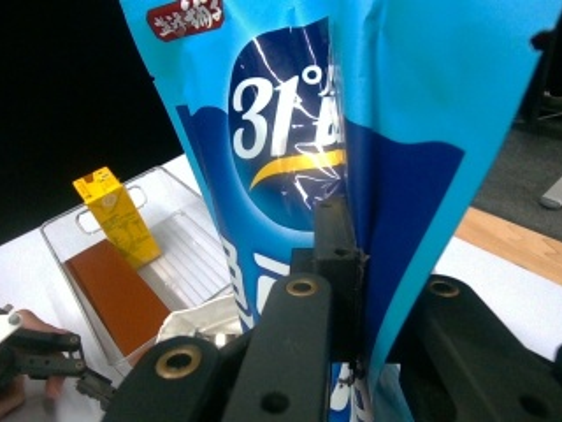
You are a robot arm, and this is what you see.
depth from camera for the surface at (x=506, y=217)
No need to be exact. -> 1.26 metres
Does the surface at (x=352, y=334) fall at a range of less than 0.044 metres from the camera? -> no
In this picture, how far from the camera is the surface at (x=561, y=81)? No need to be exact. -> 1.58 metres
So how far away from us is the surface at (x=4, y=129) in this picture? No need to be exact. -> 1.11 metres
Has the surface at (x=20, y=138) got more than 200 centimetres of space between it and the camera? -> no
